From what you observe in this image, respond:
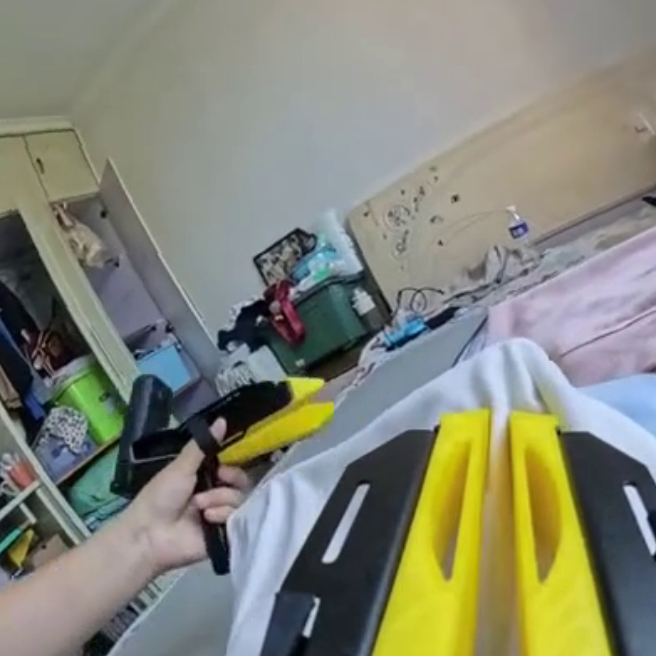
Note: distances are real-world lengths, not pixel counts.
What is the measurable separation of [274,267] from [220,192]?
61.2 centimetres

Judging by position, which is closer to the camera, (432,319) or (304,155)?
(432,319)

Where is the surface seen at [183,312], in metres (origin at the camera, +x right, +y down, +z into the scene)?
(-1.017, -0.128, 3.414)

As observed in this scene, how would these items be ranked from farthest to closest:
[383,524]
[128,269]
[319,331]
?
[128,269]
[319,331]
[383,524]

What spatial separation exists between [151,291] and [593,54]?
3100 mm

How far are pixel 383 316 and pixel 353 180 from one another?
2.523 ft

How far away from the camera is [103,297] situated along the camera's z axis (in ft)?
11.111

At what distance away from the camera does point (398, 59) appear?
238.1 cm

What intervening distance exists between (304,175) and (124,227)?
4.909 ft

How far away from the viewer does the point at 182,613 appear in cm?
63.8

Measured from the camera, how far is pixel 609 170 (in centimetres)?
194.8

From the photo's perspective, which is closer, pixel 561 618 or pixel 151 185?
pixel 561 618

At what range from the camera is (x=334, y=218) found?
273.4 centimetres

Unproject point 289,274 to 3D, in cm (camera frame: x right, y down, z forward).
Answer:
(-22.7, -30.8, 281.6)

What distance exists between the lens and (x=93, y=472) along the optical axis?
2.723m

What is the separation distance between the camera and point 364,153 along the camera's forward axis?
257.9 cm

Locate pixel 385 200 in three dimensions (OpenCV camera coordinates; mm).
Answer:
(278, -690, 2577)

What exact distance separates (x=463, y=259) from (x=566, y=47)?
1200 mm

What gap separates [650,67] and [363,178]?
156.7 cm

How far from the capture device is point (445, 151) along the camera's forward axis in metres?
2.362

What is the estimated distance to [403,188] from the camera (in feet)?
8.233

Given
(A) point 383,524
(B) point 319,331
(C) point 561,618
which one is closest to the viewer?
(C) point 561,618

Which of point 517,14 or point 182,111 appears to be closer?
point 517,14
